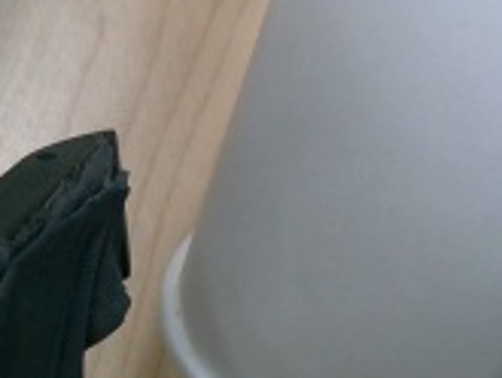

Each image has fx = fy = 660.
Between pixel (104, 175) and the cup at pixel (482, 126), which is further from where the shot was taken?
pixel (104, 175)
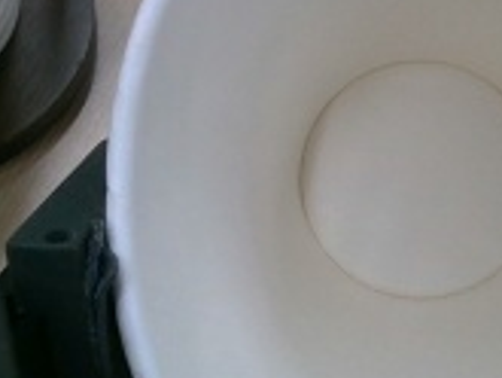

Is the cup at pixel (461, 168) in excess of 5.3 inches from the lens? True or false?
False.
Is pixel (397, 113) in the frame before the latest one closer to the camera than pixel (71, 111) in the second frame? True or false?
True.
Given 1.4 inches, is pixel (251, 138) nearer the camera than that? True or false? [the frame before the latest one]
False.
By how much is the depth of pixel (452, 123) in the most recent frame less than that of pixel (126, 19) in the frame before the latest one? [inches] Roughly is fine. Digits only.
3
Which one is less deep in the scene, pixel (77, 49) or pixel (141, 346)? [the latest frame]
pixel (141, 346)
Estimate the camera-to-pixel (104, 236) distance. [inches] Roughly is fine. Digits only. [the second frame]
3
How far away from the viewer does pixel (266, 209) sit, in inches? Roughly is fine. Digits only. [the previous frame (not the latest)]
3
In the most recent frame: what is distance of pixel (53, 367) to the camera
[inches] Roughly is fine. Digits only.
3
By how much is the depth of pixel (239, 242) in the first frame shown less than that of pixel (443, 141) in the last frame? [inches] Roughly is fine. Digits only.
1
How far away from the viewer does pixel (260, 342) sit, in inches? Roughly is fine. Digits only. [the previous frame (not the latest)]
3
